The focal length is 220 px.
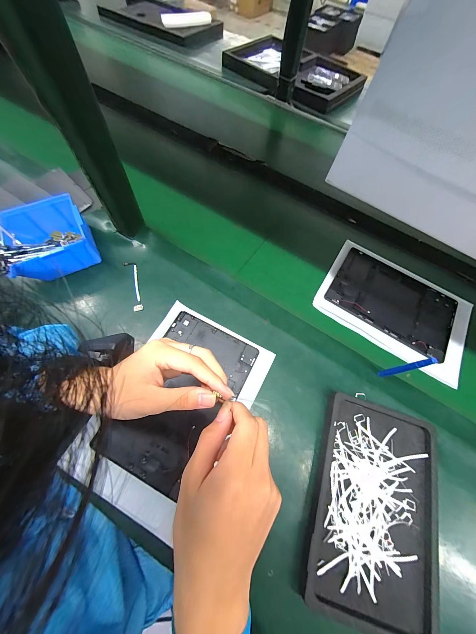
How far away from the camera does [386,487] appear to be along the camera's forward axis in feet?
0.99

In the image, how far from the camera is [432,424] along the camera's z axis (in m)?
0.34

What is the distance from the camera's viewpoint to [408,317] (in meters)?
0.44

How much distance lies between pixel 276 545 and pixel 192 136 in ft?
2.85

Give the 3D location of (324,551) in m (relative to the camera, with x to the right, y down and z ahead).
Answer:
(0.107, 0.291, 0.274)

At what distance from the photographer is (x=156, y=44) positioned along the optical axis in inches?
31.70

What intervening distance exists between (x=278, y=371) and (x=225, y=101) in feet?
2.78

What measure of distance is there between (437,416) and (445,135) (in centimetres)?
40.7

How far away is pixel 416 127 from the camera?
12.69 inches

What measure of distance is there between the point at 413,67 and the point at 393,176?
0.13m

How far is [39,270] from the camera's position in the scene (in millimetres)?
386

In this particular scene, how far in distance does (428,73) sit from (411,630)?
0.69 meters

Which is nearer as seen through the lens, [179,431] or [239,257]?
[179,431]

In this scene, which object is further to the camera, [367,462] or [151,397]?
[367,462]

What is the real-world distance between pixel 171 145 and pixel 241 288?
48.8 centimetres

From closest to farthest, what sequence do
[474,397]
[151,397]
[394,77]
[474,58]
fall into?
[151,397] → [474,58] → [394,77] → [474,397]

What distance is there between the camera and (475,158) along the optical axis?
29.9 centimetres

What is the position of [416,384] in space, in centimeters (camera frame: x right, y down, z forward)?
(30.3, 11.4, 37.7)

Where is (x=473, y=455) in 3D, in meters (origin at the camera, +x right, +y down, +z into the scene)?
(0.348, 0.206, 0.330)

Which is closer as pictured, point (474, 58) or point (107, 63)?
point (474, 58)

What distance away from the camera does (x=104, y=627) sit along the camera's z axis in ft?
0.72

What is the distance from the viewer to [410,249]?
499 mm

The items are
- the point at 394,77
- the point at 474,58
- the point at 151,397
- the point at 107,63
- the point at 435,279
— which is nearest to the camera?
the point at 151,397
